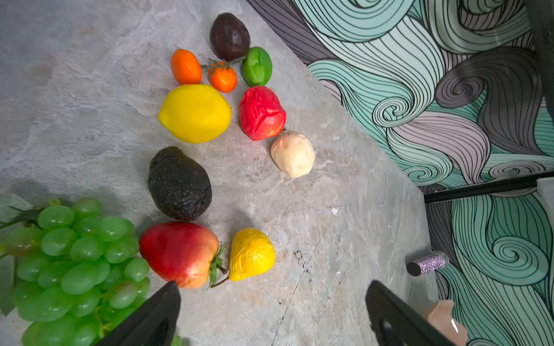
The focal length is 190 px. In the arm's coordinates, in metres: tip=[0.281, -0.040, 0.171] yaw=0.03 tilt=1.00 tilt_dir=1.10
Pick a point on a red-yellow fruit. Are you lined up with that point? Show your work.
Red-yellow fruit: pixel (179, 253)
Spot straight below the gripper: (197, 275)
Error right in the picture ≈ -0.016 m
Error up in the picture ≈ 0.019 m
Picture right, in the arm's axes = (cos(yaw), sin(yaw)) = (cos(0.03), sin(0.03)) = (1.000, 0.030)
Picture up, in the arm's axes = (-sin(yaw), cos(yaw)) = (-0.030, 1.000)
Move = error right * picture right + error up * picture up = -0.016 * (1.000, 0.030) + 0.019 * (-0.030, 1.000) = (-0.017, 0.019) m
Target = tip + move = (0.281, -0.040) + (-0.017, 0.019) = (0.264, -0.021) m
Length of the move = sqrt((-0.017)^2 + 0.019^2) = 0.025 m
Lined up (within 0.02 m)? 0.025 >= 0.02, so no
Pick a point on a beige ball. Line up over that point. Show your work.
Beige ball: pixel (293, 154)
Spot straight below the gripper: (197, 275)
Error right in the picture ≈ 0.123 m
Error up in the picture ≈ 0.151 m
Picture right, in the arm's axes = (cos(yaw), sin(yaw)) = (cos(0.03), sin(0.03)) = (1.000, 0.030)
Picture up, in the arm's axes = (-sin(yaw), cos(yaw)) = (-0.030, 1.000)
Move = error right * picture right + error up * picture up = 0.123 * (1.000, 0.030) + 0.151 * (-0.030, 1.000) = (0.118, 0.155) m
Target = tip + move = (0.281, -0.040) + (0.118, 0.155) = (0.399, 0.115) m
Length of the move = sqrt(0.118^2 + 0.155^2) = 0.195 m
Lined up before moving (within 0.02 m)? 0.195 >= 0.02, so no
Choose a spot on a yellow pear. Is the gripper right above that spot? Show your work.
Yellow pear: pixel (252, 254)
Spot straight below the gripper: (197, 275)
Error right in the picture ≈ 0.060 m
Error up in the picture ≈ 0.017 m
Picture right, in the arm's axes = (cos(yaw), sin(yaw)) = (cos(0.03), sin(0.03)) = (1.000, 0.030)
Picture up, in the arm's axes = (-sin(yaw), cos(yaw)) = (-0.030, 1.000)
Move = error right * picture right + error up * picture up = 0.060 * (1.000, 0.030) + 0.017 * (-0.030, 1.000) = (0.059, 0.019) m
Target = tip + move = (0.281, -0.040) + (0.059, 0.019) = (0.340, -0.021) m
Length of the move = sqrt(0.059^2 + 0.019^2) = 0.062 m
Lined up (within 0.02 m)? 0.062 >= 0.02, so no
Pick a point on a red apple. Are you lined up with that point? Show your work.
Red apple: pixel (262, 112)
Spot straight below the gripper: (197, 275)
Error right in the picture ≈ 0.063 m
Error up in the picture ≈ 0.194 m
Picture right, in the arm's axes = (cos(yaw), sin(yaw)) = (cos(0.03), sin(0.03)) = (1.000, 0.030)
Picture up, in the arm's axes = (-sin(yaw), cos(yaw)) = (-0.030, 1.000)
Move = error right * picture right + error up * picture up = 0.063 * (1.000, 0.030) + 0.194 * (-0.030, 1.000) = (0.057, 0.196) m
Target = tip + move = (0.281, -0.040) + (0.057, 0.196) = (0.338, 0.156) m
Length of the move = sqrt(0.057^2 + 0.196^2) = 0.204 m
Lined up (within 0.02 m)? 0.204 >= 0.02, so no
